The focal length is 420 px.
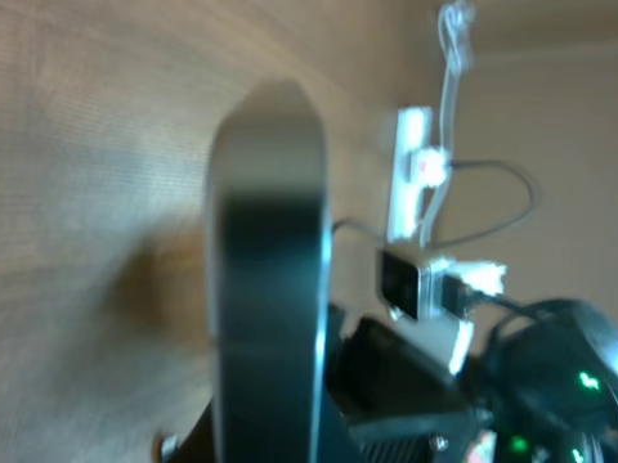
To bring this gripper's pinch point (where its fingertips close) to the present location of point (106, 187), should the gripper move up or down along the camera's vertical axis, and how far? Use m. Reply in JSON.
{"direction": "up", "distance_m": 0.054}

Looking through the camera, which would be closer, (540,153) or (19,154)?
(19,154)

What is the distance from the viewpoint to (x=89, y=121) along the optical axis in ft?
0.547

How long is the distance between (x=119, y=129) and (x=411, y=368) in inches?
8.02

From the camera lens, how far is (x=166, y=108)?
0.205 metres

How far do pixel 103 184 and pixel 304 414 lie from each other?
0.154 meters

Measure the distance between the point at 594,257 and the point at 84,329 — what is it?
0.896 m

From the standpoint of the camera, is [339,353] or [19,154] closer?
[19,154]

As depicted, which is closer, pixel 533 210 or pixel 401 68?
pixel 401 68

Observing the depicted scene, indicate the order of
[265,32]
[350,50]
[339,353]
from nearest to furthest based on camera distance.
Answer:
1. [265,32]
2. [339,353]
3. [350,50]

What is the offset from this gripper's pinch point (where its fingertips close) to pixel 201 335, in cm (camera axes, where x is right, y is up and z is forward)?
(-5.6, -2.8, 15.2)

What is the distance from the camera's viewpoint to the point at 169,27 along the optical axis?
7.90 inches

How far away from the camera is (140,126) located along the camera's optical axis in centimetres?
19.1

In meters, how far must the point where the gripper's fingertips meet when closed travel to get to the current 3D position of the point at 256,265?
0.052

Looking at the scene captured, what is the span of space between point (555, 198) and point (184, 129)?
81.9 centimetres

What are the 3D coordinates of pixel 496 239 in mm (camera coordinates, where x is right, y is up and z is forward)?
(382, -17, 889)

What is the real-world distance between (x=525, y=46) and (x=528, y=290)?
1.555 ft

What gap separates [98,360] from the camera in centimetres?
18.2

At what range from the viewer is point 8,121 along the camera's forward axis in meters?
0.139

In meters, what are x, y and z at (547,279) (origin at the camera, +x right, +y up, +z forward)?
(0.465, -0.095, 0.852)

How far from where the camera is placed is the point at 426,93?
71.2cm

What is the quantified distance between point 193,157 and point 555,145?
32.01 inches

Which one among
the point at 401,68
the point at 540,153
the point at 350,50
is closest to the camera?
the point at 350,50

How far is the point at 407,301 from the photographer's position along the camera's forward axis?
0.257 m

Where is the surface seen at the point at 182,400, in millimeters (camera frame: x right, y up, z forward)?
(-74, -98, 236)

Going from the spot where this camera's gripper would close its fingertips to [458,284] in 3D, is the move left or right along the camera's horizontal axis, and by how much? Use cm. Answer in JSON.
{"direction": "right", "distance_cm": 9.3}

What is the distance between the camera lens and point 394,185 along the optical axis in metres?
0.580
